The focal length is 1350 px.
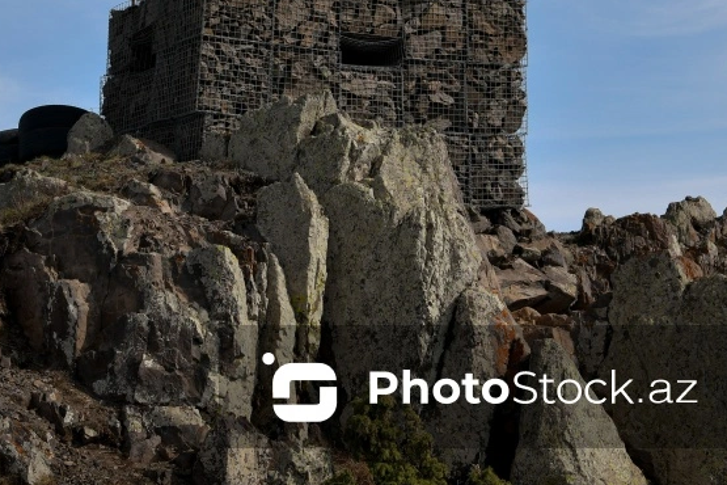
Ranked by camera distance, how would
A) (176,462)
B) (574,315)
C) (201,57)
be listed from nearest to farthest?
1. (176,462)
2. (574,315)
3. (201,57)

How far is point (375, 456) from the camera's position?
24.1 meters

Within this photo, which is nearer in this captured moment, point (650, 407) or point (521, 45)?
point (650, 407)

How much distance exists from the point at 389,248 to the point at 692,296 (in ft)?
19.4

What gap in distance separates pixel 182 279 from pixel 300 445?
3991mm

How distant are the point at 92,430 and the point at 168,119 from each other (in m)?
13.9

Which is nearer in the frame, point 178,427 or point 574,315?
point 178,427

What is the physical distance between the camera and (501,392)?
82.3 ft

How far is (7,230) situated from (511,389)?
33.0 ft

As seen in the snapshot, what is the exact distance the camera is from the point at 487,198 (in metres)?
36.5

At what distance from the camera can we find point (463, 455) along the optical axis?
24.4 metres

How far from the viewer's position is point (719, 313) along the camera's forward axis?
25.9 m

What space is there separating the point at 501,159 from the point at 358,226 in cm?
1076

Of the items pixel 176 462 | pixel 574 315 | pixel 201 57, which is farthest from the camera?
pixel 201 57

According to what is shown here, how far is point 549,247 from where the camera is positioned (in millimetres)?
33816

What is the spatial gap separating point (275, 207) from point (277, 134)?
10.5ft

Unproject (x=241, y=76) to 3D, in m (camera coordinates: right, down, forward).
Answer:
(-3.18, -4.33, 34.98)

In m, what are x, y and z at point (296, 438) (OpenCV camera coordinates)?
(-1.18, 3.45, 24.09)

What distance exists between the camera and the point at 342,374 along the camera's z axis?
25.8m

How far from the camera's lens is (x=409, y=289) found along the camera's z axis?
26006 mm

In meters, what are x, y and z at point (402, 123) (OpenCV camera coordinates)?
(1.07, -3.23, 36.57)

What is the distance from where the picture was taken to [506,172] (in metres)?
36.8

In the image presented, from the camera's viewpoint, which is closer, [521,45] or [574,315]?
[574,315]
